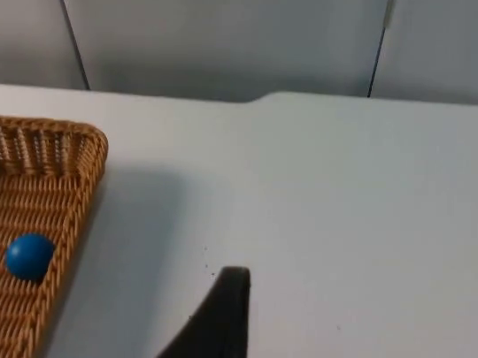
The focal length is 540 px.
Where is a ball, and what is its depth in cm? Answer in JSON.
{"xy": [29, 255], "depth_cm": 49.2}
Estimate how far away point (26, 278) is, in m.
0.498
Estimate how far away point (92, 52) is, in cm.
73.4
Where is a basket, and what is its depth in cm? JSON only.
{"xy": [50, 172], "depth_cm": 60.0}
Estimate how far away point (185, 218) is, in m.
0.583
